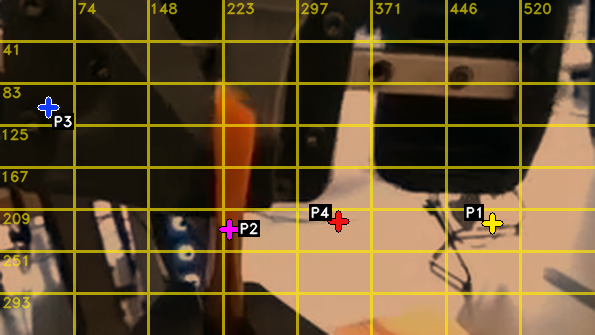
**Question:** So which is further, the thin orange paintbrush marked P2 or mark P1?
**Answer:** Mark P1.

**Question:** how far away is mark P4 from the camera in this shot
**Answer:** 3171 millimetres.

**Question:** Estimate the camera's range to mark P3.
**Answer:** 137 millimetres.

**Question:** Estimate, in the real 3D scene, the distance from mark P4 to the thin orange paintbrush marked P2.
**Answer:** 3094 millimetres.

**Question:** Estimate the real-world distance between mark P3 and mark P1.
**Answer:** 2774 millimetres.

